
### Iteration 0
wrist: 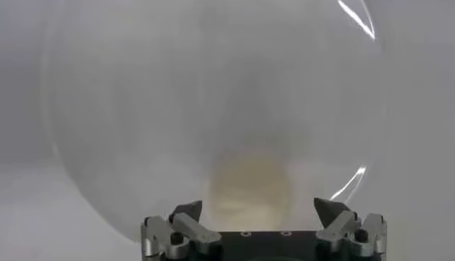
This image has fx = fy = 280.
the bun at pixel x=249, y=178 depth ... 27.6 centimetres

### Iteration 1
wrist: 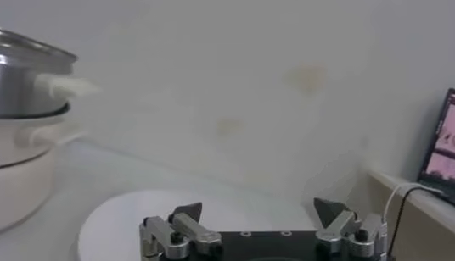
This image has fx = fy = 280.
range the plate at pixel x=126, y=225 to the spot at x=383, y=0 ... 74.2 centimetres
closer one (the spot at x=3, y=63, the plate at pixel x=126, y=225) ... The spot at x=3, y=63
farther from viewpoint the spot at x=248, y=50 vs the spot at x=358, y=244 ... The spot at x=248, y=50

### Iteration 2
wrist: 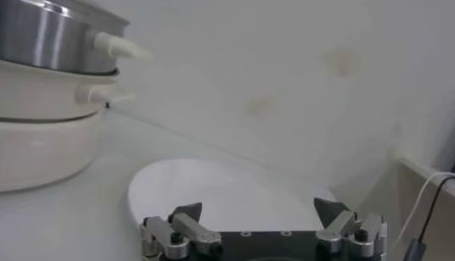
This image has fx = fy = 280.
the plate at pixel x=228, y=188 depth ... 51.2 centimetres
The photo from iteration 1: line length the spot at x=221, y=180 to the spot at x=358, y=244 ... 60.0 centimetres
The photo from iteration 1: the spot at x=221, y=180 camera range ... 73.1 centimetres
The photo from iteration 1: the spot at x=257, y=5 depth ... 66.8 centimetres
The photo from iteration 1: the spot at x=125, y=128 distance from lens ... 71.3 centimetres
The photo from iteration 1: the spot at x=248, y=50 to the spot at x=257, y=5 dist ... 10.5 centimetres
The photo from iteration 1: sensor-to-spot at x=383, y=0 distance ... 66.4 centimetres
